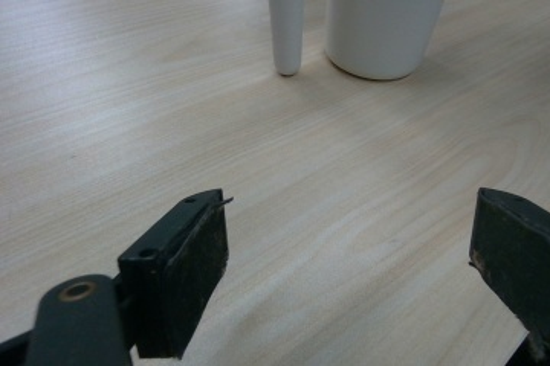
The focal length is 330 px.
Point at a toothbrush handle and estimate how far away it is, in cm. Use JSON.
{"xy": [291, 35], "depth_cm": 19.3}
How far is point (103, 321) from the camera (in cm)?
5.1
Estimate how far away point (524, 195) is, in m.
0.166
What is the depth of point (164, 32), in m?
0.237
